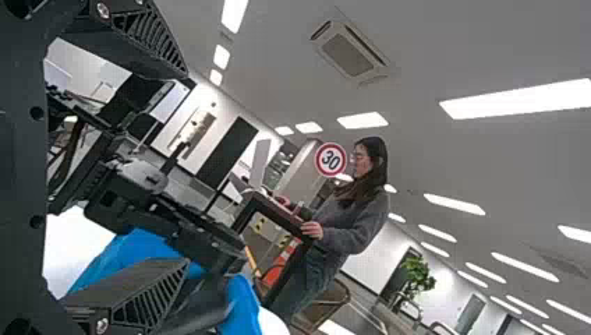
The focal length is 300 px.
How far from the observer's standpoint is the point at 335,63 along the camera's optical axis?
3.53 meters

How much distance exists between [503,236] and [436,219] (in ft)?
4.32

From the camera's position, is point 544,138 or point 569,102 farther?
point 544,138

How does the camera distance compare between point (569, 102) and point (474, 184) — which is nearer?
point (569, 102)

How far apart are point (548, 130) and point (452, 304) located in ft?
17.20

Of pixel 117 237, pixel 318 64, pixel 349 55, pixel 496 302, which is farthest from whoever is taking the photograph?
pixel 496 302

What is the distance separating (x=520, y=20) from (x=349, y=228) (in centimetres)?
172.7

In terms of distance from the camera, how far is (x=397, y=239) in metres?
6.80

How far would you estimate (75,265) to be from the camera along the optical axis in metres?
0.41

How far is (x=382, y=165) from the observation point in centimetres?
163.8

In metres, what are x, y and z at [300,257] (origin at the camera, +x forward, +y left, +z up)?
(1.419, -0.003, -0.428)

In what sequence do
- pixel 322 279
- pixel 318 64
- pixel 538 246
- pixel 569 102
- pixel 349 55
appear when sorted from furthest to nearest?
pixel 538 246
pixel 318 64
pixel 349 55
pixel 569 102
pixel 322 279

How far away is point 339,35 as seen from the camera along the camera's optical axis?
3.06m

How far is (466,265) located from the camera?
6.62m

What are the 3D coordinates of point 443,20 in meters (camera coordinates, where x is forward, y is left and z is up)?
(2.216, -1.065, 1.078)

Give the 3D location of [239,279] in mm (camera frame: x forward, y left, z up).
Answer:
(559, 112, -210)

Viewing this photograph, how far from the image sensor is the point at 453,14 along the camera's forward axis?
213.2cm

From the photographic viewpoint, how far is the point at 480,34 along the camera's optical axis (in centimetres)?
213.8

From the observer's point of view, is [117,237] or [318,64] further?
[318,64]

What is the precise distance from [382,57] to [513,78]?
1.14m

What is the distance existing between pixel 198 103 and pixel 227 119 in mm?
684

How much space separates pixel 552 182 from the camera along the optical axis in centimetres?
307.1

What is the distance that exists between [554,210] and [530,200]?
0.24 meters
